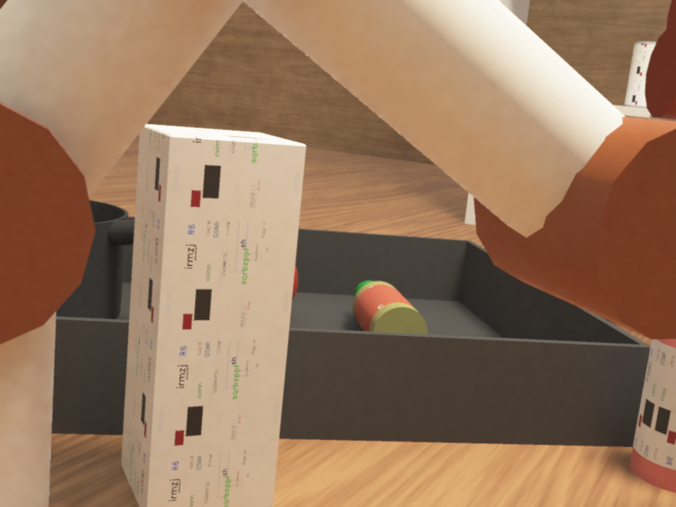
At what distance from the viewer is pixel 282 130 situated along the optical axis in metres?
3.37

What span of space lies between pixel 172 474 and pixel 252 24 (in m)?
3.11

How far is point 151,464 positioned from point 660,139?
289 millimetres

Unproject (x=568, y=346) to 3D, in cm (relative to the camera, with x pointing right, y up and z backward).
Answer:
(15.9, -6.4, -58.2)

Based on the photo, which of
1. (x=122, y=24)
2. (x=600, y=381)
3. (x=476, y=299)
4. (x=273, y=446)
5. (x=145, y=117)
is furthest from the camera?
(x=476, y=299)

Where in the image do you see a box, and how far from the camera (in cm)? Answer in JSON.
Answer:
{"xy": [209, 315], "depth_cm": 42.7}

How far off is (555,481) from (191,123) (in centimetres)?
319.2

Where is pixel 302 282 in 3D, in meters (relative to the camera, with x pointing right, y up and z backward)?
(-0.040, -0.033, -0.948)

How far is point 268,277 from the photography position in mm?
436

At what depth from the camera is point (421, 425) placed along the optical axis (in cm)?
57.5

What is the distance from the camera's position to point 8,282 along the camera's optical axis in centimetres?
27.3

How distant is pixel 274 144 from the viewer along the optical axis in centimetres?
42.2

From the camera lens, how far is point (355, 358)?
55.7 cm

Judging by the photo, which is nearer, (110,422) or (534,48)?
(534,48)

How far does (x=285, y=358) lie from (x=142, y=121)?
0.18 meters

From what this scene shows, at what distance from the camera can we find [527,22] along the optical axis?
2.87 m

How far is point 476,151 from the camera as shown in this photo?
12.48 inches
